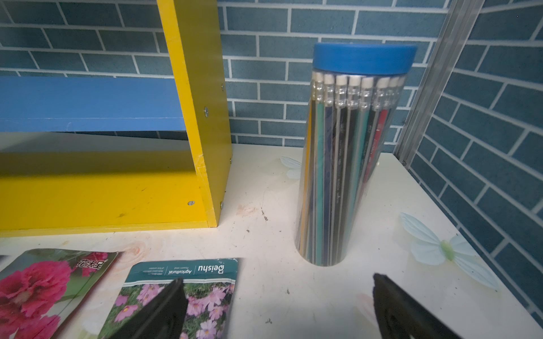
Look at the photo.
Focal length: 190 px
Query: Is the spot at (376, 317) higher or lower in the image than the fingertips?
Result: lower
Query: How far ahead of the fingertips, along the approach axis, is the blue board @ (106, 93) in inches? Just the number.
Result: 8.2
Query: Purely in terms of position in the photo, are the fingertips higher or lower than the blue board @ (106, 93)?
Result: lower
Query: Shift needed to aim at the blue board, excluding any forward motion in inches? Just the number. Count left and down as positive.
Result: [8.9, -2.6]
